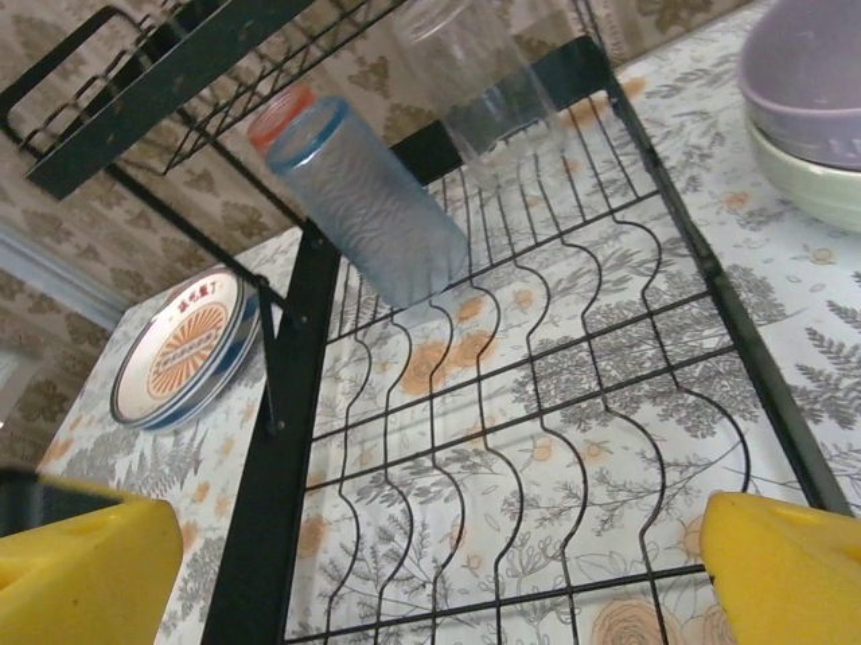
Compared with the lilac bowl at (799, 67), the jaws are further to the left in the image.
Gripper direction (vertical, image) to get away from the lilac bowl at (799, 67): down.
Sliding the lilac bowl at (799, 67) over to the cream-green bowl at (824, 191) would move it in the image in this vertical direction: down.
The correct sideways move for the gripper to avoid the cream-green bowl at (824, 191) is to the left.
